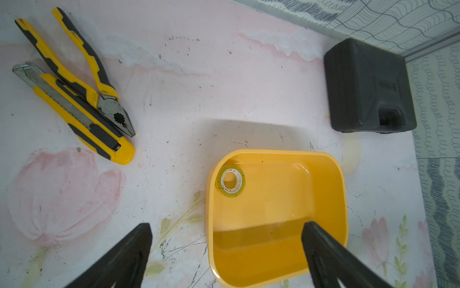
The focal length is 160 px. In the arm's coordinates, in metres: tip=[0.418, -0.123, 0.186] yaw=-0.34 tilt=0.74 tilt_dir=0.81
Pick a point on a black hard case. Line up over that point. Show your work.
Black hard case: pixel (368, 87)
Going straight down, the gripper lands at: (189, 196)
Offset right in the image ≈ 0.362 m
Offset up in the image ≈ 0.201 m
Image right, in the arm's axes = (cos(yaw), sin(yaw)) = (cos(-0.34), sin(-0.34)) = (0.943, -0.333)
Image up, in the arm's axes = (-sin(yaw), cos(yaw)) = (0.333, 0.943)
Move = offset right × image right + offset up × image up = 0.362 × (0.943, -0.333) + 0.201 × (0.333, 0.943) = (0.408, 0.069) m
Target = tip + move = (0.418, -0.123) + (0.408, 0.069) = (0.826, -0.054) m
Length of the move = √(0.408² + 0.069²) = 0.414 m
Lined up to begin with (within 0.02 m)? 0.414 ≥ 0.02, so no
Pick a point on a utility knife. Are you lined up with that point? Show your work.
Utility knife: pixel (75, 112)
Going straight down, the gripper lands at: (189, 196)
Offset right in the image ≈ -0.147 m
Offset up in the image ≈ 0.103 m
Image right, in the arm's axes = (cos(yaw), sin(yaw)) = (cos(-0.34), sin(-0.34)) = (0.943, -0.333)
Image up, in the arm's axes = (-sin(yaw), cos(yaw)) = (0.333, 0.943)
Move = offset right × image right + offset up × image up = -0.147 × (0.943, -0.333) + 0.103 × (0.333, 0.943) = (-0.104, 0.146) m
Target = tip + move = (0.418, -0.123) + (-0.104, 0.146) = (0.314, 0.023) m
Length of the move = √((-0.104)² + 0.146²) = 0.179 m
Lined up (within 0.02 m)? 0.179 ≥ 0.02, so no
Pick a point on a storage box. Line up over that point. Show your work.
Storage box: pixel (342, 199)
Going straight down, the gripper lands at: (189, 196)
Offset right in the image ≈ 0.253 m
Offset up in the image ≈ -0.010 m
Image right, in the arm's axes = (cos(yaw), sin(yaw)) = (cos(-0.34), sin(-0.34)) = (0.943, -0.333)
Image up, in the arm's axes = (-sin(yaw), cos(yaw)) = (0.333, 0.943)
Move = offset right × image right + offset up × image up = 0.253 × (0.943, -0.333) + (-0.010) × (0.333, 0.943) = (0.235, -0.094) m
Target = tip + move = (0.418, -0.123) + (0.235, -0.094) = (0.653, -0.217) m
Length of the move = √(0.235² + (-0.094)²) = 0.253 m
Lined up to begin with (within 0.02 m)? 0.253 ≥ 0.02, so no
